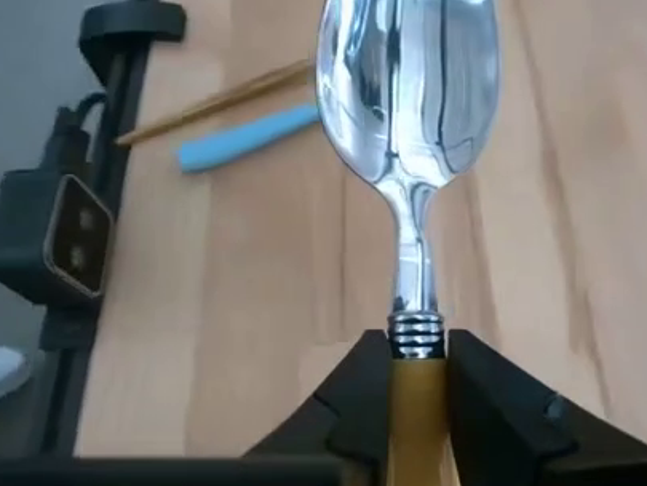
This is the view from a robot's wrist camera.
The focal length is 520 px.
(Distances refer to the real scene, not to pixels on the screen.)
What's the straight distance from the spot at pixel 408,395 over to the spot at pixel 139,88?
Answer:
around 26.7 centimeters
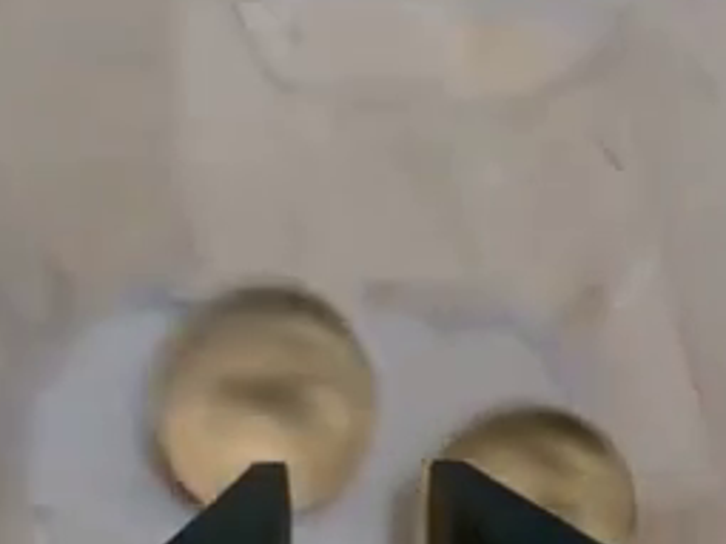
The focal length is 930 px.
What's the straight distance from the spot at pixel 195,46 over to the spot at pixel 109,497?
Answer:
around 13.4 centimeters
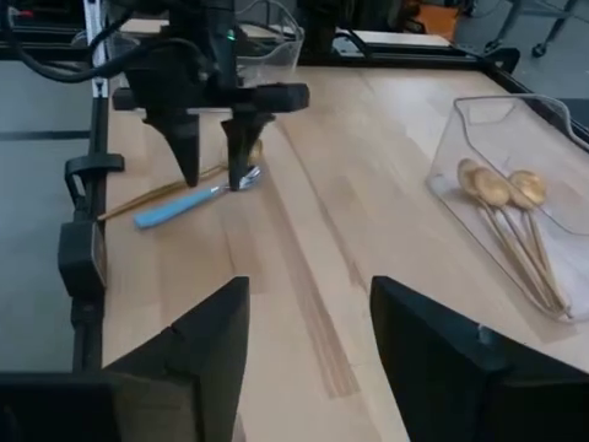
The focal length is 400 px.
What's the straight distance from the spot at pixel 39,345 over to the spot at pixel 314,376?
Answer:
around 111.4 centimeters
